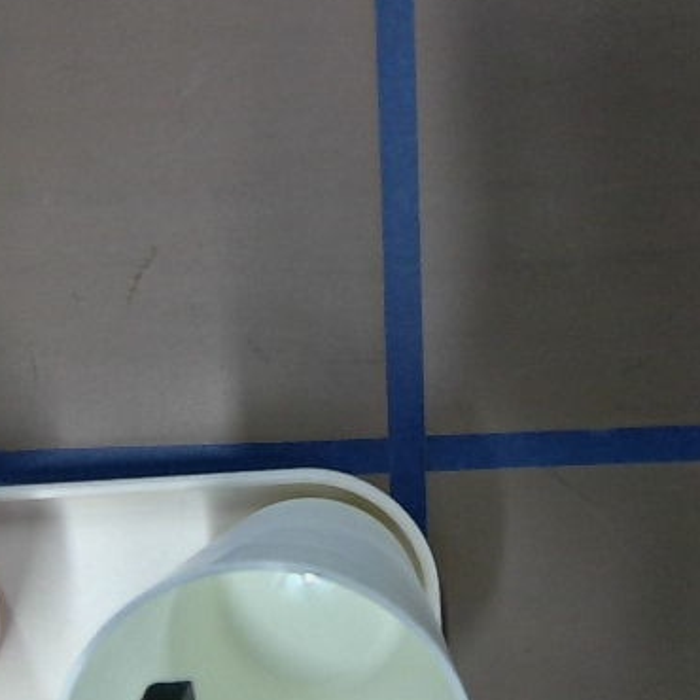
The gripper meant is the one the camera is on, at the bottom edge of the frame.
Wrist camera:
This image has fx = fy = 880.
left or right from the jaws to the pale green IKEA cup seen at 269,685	Left.
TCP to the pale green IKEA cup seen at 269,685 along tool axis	3.1 inches.
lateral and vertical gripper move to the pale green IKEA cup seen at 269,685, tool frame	Left by 2.0 inches; down by 1.4 inches.
